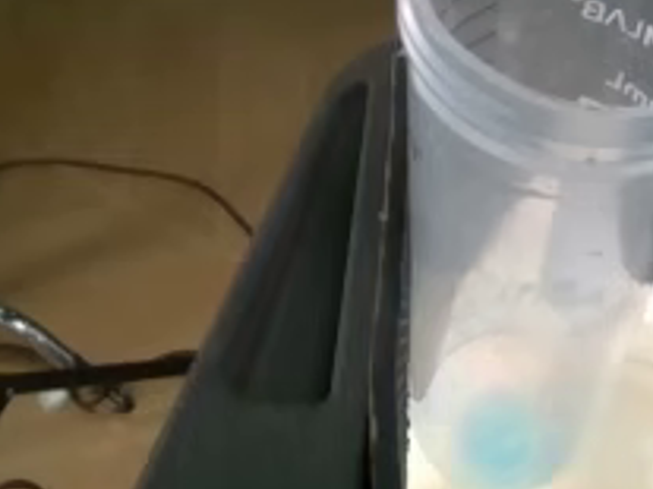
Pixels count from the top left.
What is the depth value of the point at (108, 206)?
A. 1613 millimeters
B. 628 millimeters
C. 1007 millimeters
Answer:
A
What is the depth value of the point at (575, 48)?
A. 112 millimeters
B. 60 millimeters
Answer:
A
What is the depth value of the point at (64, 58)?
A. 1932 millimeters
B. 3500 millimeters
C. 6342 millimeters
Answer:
A
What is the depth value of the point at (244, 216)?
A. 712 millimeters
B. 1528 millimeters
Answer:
B
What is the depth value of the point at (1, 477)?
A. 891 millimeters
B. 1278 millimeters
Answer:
B
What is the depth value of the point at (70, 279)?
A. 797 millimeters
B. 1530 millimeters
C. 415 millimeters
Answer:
B
